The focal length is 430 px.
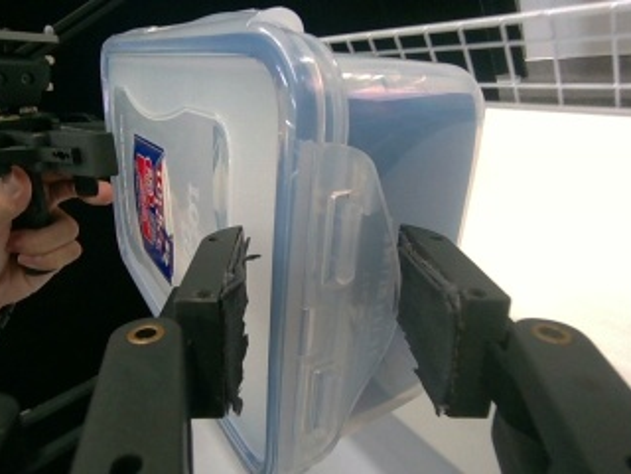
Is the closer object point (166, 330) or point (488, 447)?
point (166, 330)

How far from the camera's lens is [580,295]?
0.36 m

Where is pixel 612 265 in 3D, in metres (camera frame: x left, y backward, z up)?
(-0.246, -0.372, -0.024)

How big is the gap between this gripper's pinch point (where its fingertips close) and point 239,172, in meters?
0.03

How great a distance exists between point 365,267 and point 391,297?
1.4cm

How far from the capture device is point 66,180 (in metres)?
0.29

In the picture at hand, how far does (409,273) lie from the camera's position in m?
0.09

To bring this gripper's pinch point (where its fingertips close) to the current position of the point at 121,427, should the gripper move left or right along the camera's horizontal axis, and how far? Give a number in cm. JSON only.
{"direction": "left", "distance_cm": 2.2}

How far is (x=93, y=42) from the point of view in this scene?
38.94 inches

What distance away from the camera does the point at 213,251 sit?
0.282 ft

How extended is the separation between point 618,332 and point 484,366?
321 millimetres

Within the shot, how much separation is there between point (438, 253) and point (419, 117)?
0.115ft

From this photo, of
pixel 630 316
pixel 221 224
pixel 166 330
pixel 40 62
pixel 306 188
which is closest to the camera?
pixel 166 330

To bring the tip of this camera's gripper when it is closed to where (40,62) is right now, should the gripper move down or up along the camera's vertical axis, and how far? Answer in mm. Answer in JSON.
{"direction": "up", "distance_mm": 124}

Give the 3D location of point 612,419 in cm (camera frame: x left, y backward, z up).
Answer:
(-3.5, -5.3, -2.2)

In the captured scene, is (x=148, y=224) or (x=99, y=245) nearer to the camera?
(x=148, y=224)

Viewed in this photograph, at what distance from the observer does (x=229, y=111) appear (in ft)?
0.38

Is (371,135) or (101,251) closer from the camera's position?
(371,135)

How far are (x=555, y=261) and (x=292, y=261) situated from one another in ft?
1.24

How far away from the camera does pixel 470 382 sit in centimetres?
7.6

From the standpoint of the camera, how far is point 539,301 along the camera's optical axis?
0.37 meters

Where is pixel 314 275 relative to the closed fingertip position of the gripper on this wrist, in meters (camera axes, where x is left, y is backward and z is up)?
(0.001, 0.021, -0.002)

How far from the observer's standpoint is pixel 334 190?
88 millimetres

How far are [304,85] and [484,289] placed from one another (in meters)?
0.05

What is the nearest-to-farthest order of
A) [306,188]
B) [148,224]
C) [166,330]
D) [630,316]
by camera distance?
1. [166,330]
2. [306,188]
3. [148,224]
4. [630,316]

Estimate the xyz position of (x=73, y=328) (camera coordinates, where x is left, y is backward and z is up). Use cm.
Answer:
(73.0, -124.2, -27.7)

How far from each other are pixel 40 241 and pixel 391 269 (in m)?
0.27
